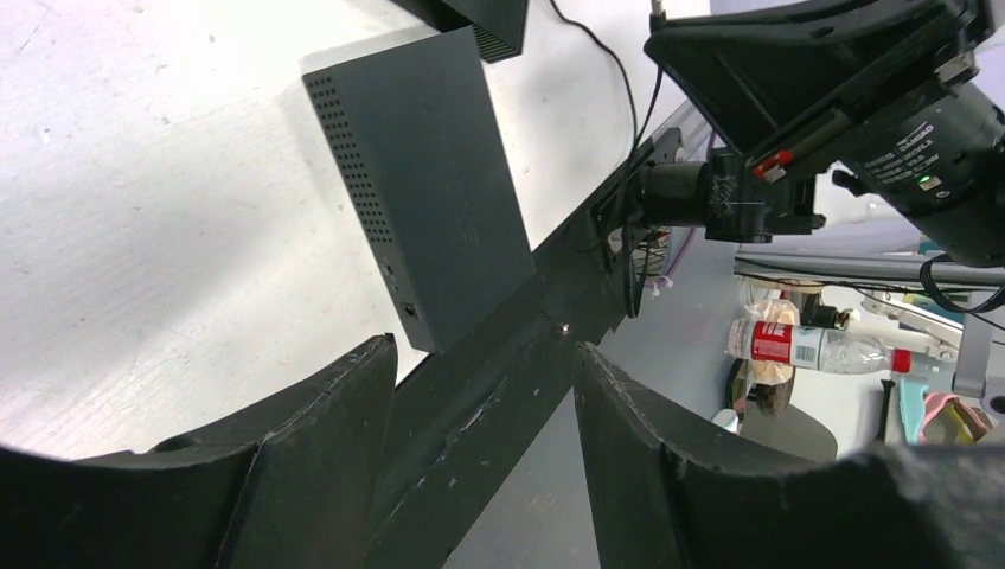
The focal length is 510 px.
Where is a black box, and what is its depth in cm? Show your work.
Pixel: (403, 103)
Edges: (386, 51), (468, 332)
Size in pixels = sqrt((468 - 386)^2 + (332 - 51)^2) = 293 px
Actual size ≈ 15.7 cm
Depth = focal length * actual size / size in pixels = 510 * 15.7 / 293 = 27.3 cm
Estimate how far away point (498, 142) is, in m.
0.31
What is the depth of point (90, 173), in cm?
18.2
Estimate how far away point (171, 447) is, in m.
0.07
